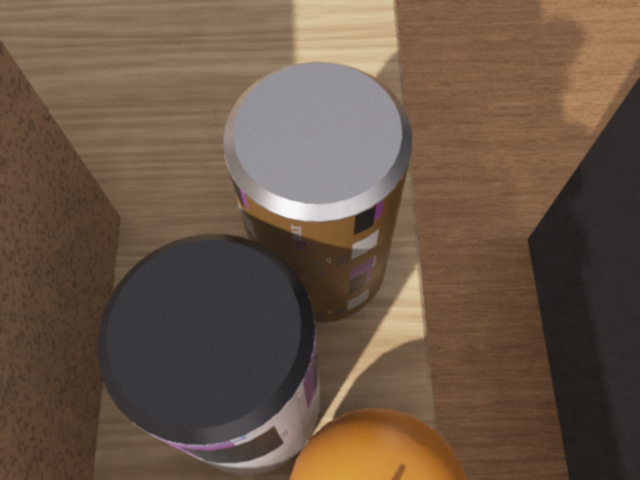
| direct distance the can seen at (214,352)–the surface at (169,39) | 0.267 metres |
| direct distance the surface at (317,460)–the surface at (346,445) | 0.013 metres |
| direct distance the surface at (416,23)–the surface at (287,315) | 1.282 metres |
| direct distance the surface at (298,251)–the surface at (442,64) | 1.167 metres |
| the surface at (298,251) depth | 0.232 metres |
